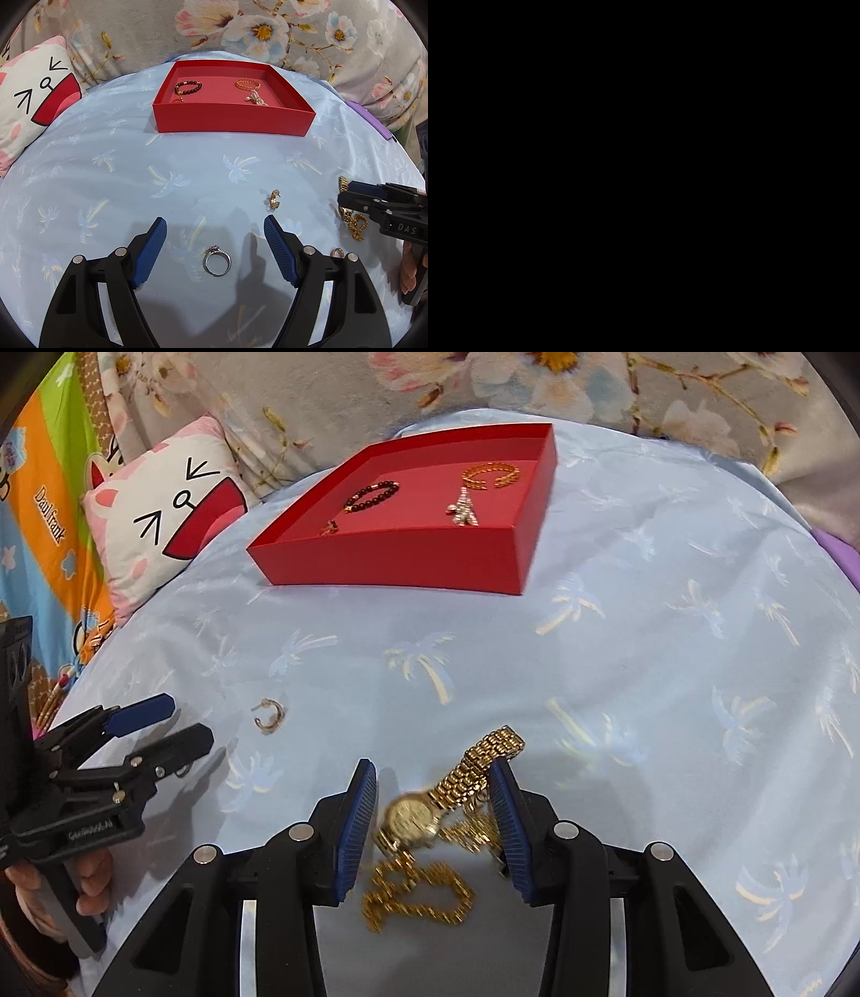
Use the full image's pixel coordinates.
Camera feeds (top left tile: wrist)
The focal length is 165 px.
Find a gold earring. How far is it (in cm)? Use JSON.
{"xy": [274, 199], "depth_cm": 15.3}
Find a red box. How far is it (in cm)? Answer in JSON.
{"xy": [233, 120], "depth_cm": 21.8}
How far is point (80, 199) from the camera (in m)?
0.138
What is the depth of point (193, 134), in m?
0.227
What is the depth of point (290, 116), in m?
0.212
